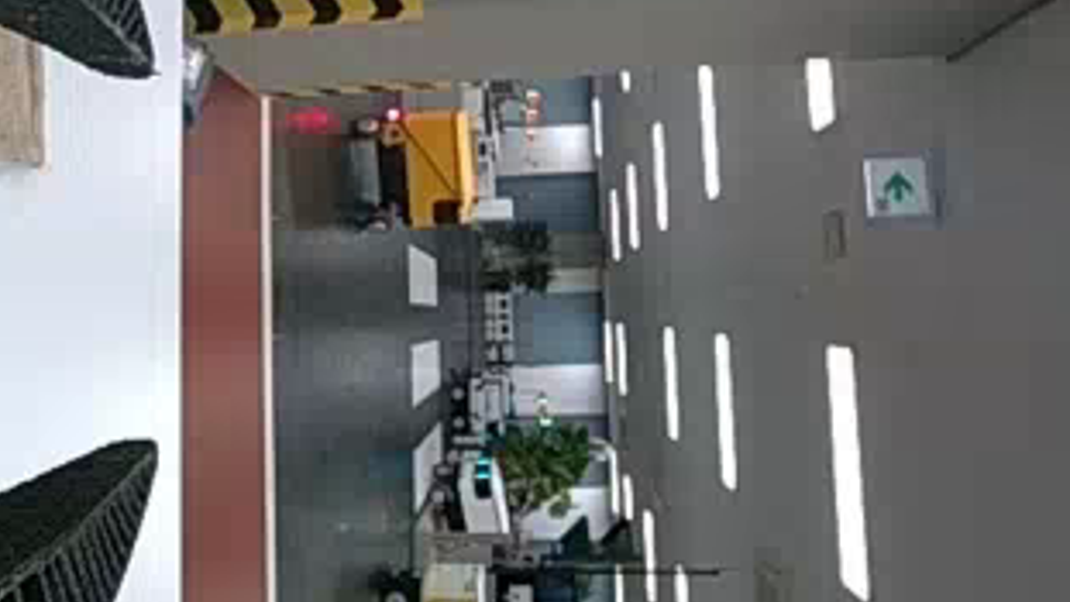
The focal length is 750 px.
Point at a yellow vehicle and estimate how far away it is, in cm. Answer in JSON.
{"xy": [407, 146], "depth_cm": 478.1}
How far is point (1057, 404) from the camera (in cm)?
229.6
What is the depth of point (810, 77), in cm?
407.2
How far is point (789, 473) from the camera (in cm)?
478.8
